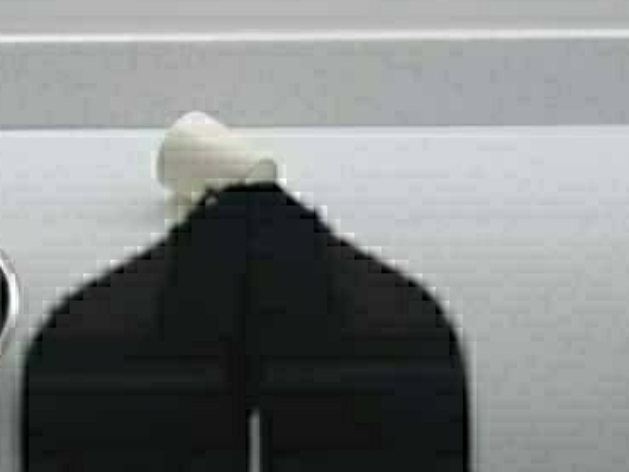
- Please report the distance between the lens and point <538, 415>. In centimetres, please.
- 71.4cm.
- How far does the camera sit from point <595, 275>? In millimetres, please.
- Looks like 845mm.
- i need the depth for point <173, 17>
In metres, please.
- Point <173, 17> sits about 0.951m away.
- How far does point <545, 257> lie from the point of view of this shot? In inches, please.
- About 34.0in.
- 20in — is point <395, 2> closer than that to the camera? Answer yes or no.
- no
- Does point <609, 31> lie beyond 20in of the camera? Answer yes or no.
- yes
